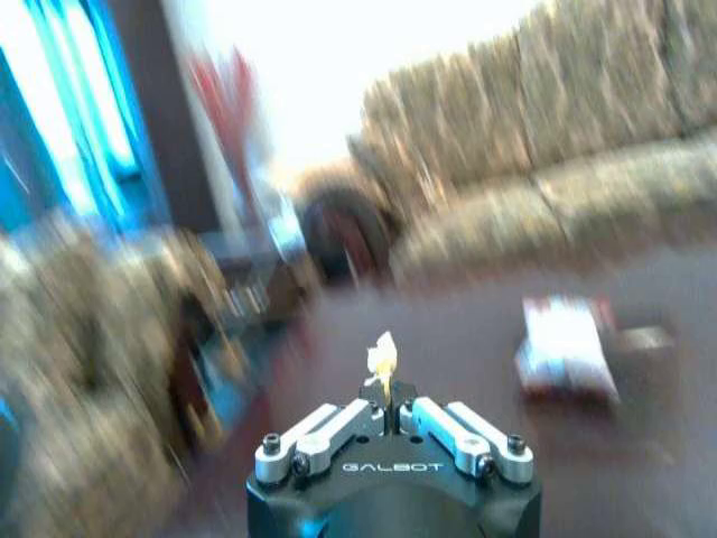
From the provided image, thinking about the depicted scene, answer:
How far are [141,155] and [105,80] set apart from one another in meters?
0.466

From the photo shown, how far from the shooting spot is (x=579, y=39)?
4.937 ft

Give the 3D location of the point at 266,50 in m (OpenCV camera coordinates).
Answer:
(-0.568, -0.991, 2.145)

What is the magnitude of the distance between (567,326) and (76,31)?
2738mm

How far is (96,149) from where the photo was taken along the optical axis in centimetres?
216.8

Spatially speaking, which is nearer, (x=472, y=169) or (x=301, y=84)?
(x=472, y=169)

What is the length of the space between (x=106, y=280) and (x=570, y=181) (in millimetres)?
1479

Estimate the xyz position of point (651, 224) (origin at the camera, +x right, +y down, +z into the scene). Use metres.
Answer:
(0.781, -0.101, 0.976)

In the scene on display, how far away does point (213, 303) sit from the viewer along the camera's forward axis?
1.086m

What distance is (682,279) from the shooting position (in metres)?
0.489

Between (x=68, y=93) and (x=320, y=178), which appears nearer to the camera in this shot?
(x=320, y=178)

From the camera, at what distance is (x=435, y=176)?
152.4 centimetres

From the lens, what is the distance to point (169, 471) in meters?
0.877

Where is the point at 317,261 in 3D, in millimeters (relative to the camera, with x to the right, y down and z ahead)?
(-168, -37, 1379)

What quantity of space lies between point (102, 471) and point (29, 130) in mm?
2500

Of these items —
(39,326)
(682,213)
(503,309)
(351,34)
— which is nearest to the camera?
(503,309)

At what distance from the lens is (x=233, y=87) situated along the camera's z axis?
2152mm

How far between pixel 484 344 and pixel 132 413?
0.752 meters

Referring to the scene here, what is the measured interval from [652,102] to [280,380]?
1.682 m

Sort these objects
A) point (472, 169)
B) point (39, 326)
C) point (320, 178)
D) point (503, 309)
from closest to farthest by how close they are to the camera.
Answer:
point (503, 309) → point (39, 326) → point (320, 178) → point (472, 169)

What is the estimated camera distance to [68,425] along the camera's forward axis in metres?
0.775

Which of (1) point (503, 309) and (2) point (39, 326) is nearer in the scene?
(1) point (503, 309)

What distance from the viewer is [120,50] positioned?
1912mm
